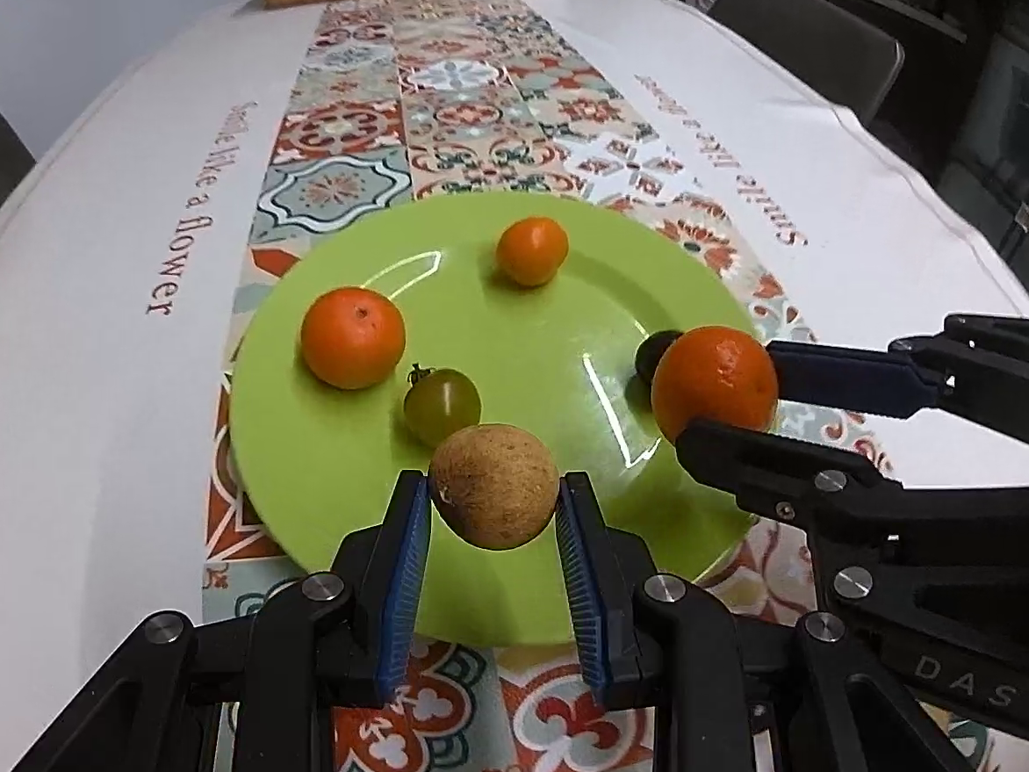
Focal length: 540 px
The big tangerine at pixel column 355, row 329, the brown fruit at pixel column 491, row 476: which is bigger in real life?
big tangerine

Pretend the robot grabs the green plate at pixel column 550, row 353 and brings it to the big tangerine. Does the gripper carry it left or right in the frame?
left

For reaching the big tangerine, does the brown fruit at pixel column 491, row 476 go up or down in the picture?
up

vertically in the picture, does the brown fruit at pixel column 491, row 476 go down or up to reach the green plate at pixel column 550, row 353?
up

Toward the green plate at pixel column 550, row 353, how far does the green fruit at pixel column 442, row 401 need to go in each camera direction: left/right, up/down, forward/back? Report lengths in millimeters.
right: 42; up: 16; forward: 45

